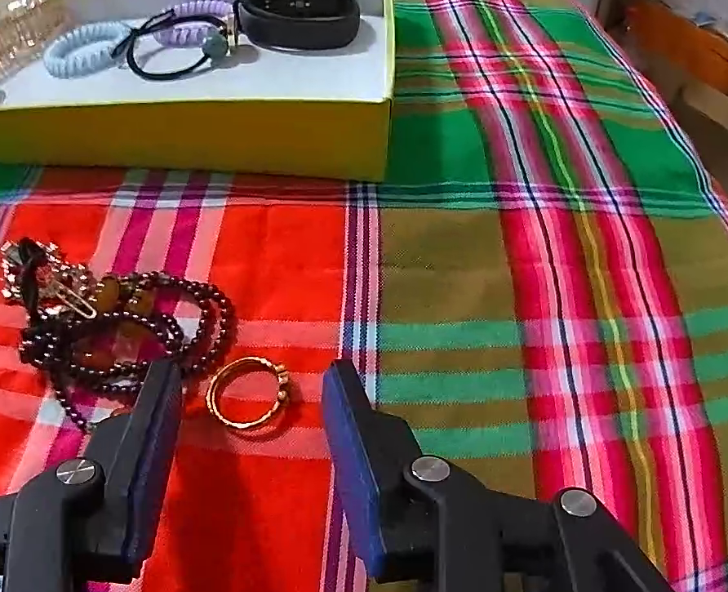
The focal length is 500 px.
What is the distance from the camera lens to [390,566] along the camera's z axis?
7.0 centimetres

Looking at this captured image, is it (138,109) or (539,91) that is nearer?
(138,109)

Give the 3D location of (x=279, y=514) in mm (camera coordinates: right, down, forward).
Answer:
(-18, 53, 113)

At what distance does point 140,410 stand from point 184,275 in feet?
0.213

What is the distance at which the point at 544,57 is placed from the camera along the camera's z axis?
23.2 cm

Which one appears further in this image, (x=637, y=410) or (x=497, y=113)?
(x=497, y=113)

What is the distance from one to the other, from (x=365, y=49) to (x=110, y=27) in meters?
0.148

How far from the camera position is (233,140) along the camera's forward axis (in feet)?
0.523

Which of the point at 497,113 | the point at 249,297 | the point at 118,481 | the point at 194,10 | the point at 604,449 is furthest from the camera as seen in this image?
the point at 194,10

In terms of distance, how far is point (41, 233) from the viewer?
0.501 ft

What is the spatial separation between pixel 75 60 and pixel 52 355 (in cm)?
17.3

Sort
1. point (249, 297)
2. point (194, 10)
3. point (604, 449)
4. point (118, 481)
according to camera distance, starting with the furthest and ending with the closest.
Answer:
1. point (194, 10)
2. point (249, 297)
3. point (604, 449)
4. point (118, 481)

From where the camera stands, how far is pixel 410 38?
242 mm

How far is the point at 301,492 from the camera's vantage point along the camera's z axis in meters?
0.117

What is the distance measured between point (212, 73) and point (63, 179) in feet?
0.286

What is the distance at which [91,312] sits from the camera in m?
0.129

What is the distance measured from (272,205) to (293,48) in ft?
0.348

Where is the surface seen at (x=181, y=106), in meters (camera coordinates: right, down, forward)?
(-0.057, -0.061, 0.146)

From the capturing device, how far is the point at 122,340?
0.133 m

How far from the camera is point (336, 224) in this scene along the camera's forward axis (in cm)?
16.2

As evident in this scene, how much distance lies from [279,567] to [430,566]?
50 mm

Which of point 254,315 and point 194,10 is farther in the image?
point 194,10

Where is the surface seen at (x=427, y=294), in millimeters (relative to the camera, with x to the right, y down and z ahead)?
(19, 0, 150)
